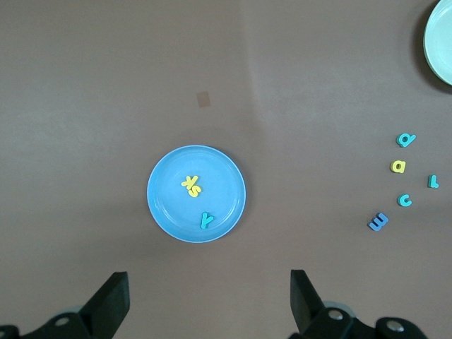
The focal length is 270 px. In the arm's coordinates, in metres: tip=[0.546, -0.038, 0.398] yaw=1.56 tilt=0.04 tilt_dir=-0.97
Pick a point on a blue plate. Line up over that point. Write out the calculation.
Blue plate: pixel (193, 215)
Where the gripper would land: (229, 182)
Offset right in the picture ≈ -0.074 m
Offset up in the picture ≈ -0.070 m
Picture right, in the arm's axes = (cos(yaw), sin(yaw)) = (cos(1.56), sin(1.56)) = (0.011, 1.000)
Picture up, in the arm's axes = (-sin(yaw), cos(yaw)) = (-1.000, 0.011)
Move = offset right × picture right + offset up × picture up = -0.074 × (0.011, 1.000) + (-0.070) × (-1.000, 0.011) = (0.069, -0.075) m
Target = tip + move = (0.546, -0.038) + (0.069, -0.075) = (0.615, -0.113) m
Distance to move = √(0.069² + (-0.075)²) = 0.102 m
Lined up already (within 0.02 m)? 0.102 ≥ 0.02, so no
